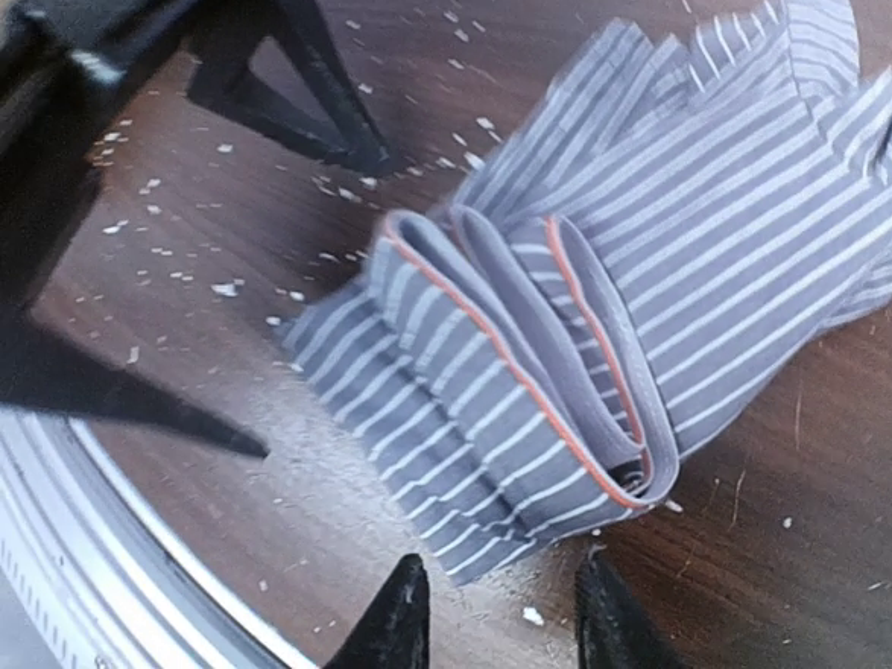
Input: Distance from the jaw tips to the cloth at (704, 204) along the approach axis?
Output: Roughly 5.7cm.
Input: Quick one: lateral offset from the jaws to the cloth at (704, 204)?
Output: For the cloth at (704, 204): 5.1cm to the right.
